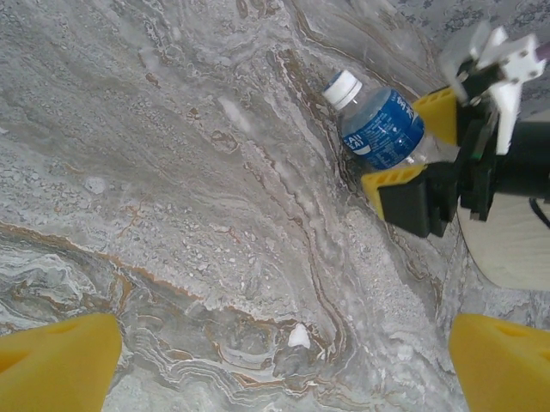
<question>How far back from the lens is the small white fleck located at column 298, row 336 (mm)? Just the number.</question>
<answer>259</answer>
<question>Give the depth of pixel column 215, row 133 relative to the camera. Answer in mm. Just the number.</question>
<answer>248</answer>
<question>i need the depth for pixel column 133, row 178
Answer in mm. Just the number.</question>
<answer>210</answer>
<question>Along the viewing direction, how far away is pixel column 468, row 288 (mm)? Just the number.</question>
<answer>414</answer>
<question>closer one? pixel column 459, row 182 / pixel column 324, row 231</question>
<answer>pixel column 459, row 182</answer>
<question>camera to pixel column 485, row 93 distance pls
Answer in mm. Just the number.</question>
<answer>215</answer>
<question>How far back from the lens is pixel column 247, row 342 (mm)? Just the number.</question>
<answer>234</answer>
